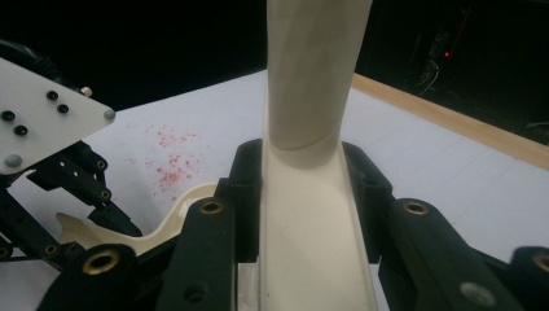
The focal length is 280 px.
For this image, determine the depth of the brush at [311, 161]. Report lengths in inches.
3.7 in.

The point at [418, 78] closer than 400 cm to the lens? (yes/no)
Yes.

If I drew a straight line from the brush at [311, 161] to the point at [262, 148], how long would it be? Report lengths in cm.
1.8 cm.

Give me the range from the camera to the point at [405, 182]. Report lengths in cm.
29.0 cm.

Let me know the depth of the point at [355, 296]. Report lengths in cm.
6.4 cm.

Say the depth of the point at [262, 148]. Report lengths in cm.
10.0 cm.

